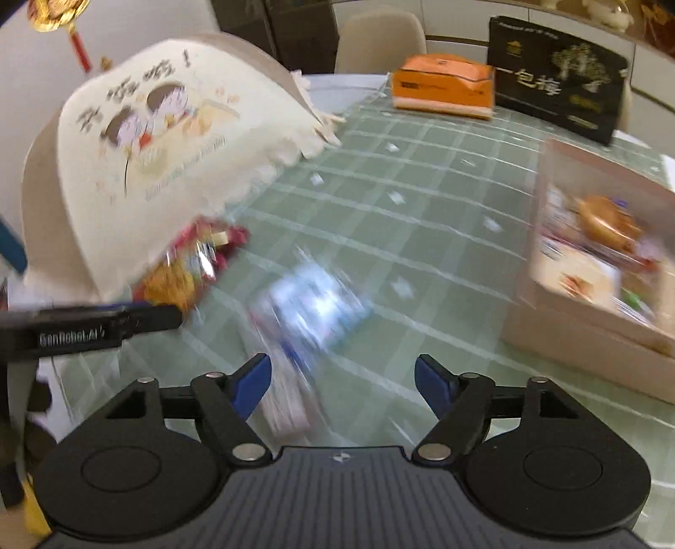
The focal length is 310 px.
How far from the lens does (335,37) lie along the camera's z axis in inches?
43.60

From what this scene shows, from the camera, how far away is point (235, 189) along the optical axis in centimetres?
36.0

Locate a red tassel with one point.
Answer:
(80, 51)

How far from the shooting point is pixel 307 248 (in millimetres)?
273

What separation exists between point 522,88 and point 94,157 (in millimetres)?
640

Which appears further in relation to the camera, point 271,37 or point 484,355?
point 271,37

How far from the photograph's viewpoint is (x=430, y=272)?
24.0cm

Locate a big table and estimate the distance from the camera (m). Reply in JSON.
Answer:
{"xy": [422, 236], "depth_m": 0.266}

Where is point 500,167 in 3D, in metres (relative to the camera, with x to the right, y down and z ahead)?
(0.197, -0.138, 0.323)

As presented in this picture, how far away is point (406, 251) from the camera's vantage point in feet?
0.84

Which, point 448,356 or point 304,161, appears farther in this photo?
point 304,161

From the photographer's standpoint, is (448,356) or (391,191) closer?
(448,356)

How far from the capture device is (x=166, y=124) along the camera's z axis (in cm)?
29.1

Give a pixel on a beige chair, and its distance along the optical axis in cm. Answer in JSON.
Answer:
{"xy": [379, 40], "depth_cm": 91.6}

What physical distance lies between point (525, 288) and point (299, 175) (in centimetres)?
28.9

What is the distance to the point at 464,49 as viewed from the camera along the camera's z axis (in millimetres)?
815

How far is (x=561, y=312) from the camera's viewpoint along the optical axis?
0.14m

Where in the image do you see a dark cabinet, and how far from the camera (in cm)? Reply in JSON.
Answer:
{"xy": [295, 30], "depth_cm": 114.4}

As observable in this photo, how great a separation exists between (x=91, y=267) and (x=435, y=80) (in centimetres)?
53.6

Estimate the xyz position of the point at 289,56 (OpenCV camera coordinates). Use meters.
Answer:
(-0.280, -1.182, 1.286)

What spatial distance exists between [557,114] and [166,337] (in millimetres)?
607
